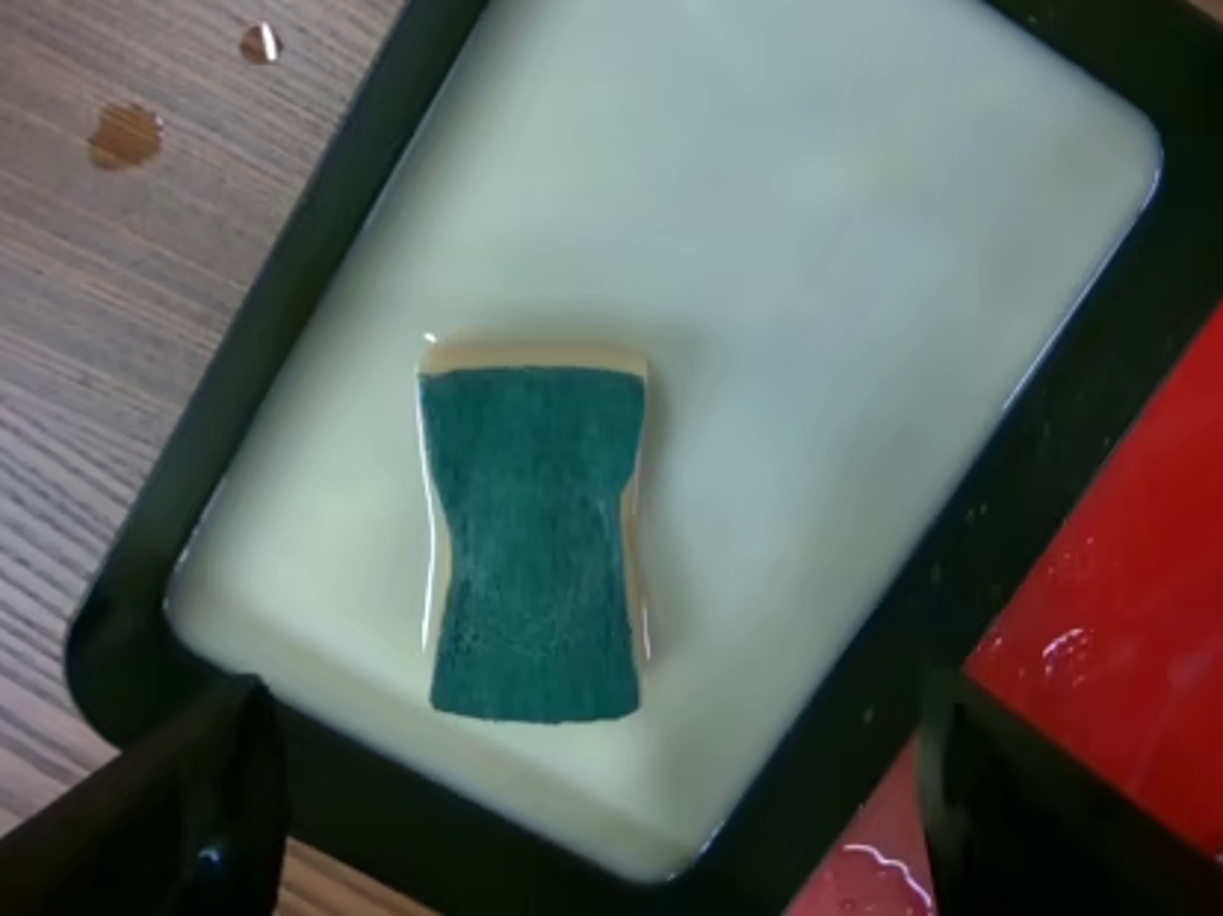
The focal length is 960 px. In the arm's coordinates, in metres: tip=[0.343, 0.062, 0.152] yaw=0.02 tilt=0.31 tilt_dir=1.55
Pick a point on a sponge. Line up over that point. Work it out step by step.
Sponge: pixel (530, 403)
Spot straight below the gripper: (590, 445)
Gap right in the image: about -0.014 m
Gap up in the image: about 0.010 m
Image right, in the arm's axes = (cos(yaw), sin(yaw)) = (cos(0.02), sin(0.02)) = (1.000, 0.020)
Image up, in the arm's axes = (-sin(yaw), cos(yaw)) = (-0.020, 1.000)
Move = gap right * image right + gap up * image up = -0.014 * (1.000, 0.020) + 0.010 * (-0.020, 1.000) = (-0.014, 0.010) m
New position = tip + move = (0.343, 0.062) + (-0.014, 0.010) = (0.329, 0.072) m
Length of the move = sqrt((-0.014)^2 + 0.010^2) = 0.017 m
Already lined up (within 0.02 m)? 0.017 < 0.02, so yes
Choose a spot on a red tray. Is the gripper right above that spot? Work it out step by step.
Red tray: pixel (1180, 645)
Spot straight below the gripper: (590, 445)
Gap right in the image: about 0.168 m
Gap up in the image: about -0.062 m
Image right, in the arm's axes = (cos(yaw), sin(yaw)) = (cos(0.02), sin(0.02)) = (1.000, 0.020)
Image up, in the arm's axes = (-sin(yaw), cos(yaw)) = (-0.020, 1.000)
Move = gap right * image right + gap up * image up = 0.168 * (1.000, 0.020) + (-0.062) * (-0.020, 1.000) = (0.169, -0.059) m
New position = tip + move = (0.343, 0.062) + (0.169, -0.059) = (0.512, 0.003) m
Length of the move = sqrt(0.169^2 + (-0.059)^2) = 0.179 m
Lined up (within 0.02 m)? 0.179 >= 0.02, so no
